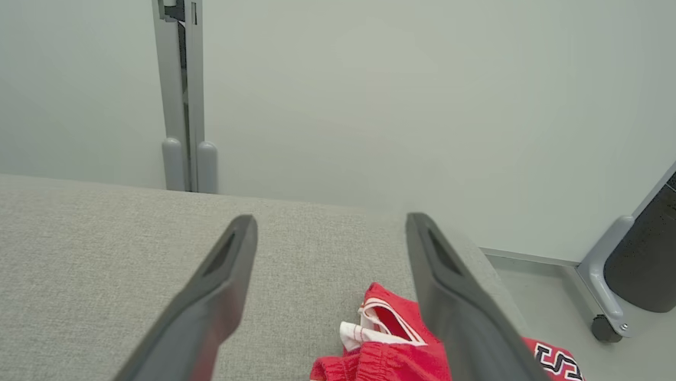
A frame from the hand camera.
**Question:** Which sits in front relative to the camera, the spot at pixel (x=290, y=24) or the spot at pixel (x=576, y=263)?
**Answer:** The spot at pixel (x=290, y=24) sits closer.

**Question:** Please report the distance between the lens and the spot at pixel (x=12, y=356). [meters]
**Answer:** Estimated at 0.245 m.

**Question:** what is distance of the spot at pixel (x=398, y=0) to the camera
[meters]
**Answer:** 0.628 m.

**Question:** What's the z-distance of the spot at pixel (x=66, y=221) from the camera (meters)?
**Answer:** 0.360 m, roughly.

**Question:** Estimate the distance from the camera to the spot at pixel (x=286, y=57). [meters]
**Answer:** 0.674 m from the camera.

